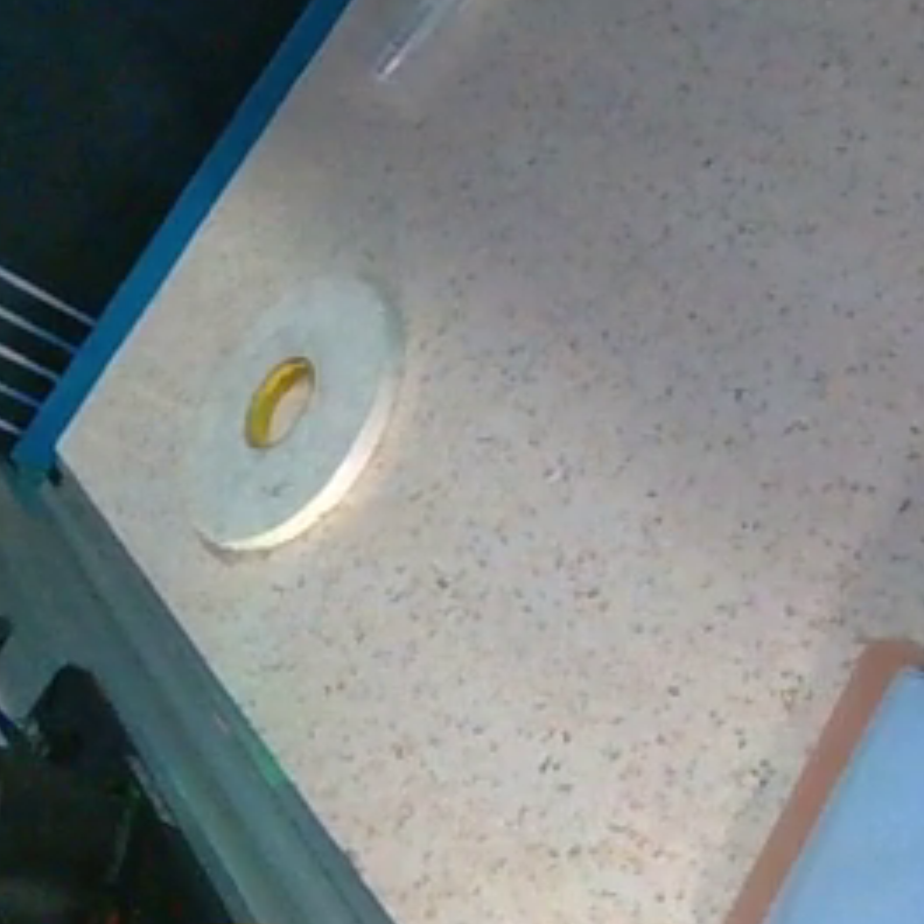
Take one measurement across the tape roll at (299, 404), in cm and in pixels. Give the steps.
Actual size ~ 12.1 cm
Edges: (210, 543), (377, 292)
Size in the image = sqrt((377 - 210)**2 + (543 - 292)**2) = 301 px
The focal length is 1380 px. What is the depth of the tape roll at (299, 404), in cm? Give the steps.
Distance = focal length * actual size / size in the image = 1380 * 12.1 / 301 = 55.5 cm
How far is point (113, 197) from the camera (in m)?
0.738
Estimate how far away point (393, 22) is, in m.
0.621
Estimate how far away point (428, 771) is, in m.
0.434
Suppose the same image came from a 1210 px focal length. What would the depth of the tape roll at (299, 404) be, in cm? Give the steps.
Distance = focal length * actual size / size in the image = 1210 * 12.1 / 301 = 48.6 cm
